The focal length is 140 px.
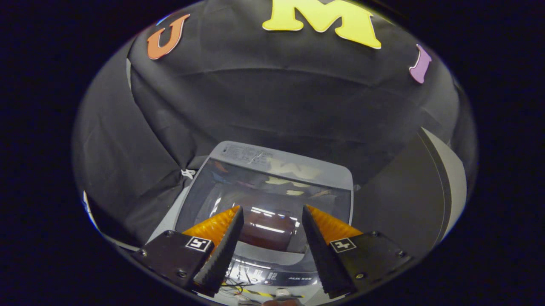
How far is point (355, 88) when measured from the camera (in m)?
0.217

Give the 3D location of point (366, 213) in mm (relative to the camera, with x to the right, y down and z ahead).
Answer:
(321, 240, 366)

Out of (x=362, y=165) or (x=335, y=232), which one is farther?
(x=362, y=165)

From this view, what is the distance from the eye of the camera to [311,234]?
0.331 feet

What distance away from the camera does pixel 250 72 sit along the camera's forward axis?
0.235 m

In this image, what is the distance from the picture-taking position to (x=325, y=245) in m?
0.071

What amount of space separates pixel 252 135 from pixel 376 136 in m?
0.356

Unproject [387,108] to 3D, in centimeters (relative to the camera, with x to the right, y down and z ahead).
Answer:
(26.6, -12.7, 22.6)

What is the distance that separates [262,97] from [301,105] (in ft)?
0.297

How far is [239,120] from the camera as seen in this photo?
353mm

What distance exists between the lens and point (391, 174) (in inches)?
15.03

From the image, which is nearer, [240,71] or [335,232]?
[335,232]

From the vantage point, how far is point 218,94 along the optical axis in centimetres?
29.2

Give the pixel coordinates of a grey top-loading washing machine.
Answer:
[264,199]

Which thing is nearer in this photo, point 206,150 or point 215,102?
point 215,102

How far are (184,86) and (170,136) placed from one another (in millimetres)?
317

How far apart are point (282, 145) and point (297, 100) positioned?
0.163 m

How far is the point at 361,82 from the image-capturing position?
0.199 meters

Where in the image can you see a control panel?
(273,273)
